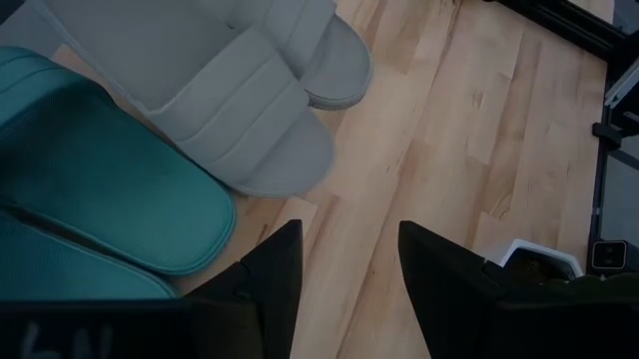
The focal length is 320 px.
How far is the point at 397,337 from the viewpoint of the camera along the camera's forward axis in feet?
1.358

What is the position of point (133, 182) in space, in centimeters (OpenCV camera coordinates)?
(-13.8, 0.1, 23.5)

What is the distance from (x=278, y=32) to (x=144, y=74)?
110 mm

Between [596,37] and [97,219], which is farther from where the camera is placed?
[596,37]

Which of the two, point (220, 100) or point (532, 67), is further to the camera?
point (532, 67)

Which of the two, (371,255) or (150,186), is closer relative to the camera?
(150,186)

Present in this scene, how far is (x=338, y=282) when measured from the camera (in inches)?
16.40

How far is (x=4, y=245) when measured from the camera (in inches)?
8.07

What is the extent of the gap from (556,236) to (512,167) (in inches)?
5.12

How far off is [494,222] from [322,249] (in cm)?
27.6

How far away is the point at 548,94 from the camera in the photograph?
23.67 inches

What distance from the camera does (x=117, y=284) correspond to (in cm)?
21.1

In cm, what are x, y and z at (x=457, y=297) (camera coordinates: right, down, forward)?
(2.9, 2.5, 6.8)

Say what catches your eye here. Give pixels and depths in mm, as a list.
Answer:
- teal slide (100, 189): 228 mm
- grey slide (230, 110): 227 mm

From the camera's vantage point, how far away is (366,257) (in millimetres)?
434

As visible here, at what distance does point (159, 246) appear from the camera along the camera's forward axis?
22.4 cm

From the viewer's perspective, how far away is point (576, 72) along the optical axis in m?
0.637

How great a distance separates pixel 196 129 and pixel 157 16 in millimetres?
120
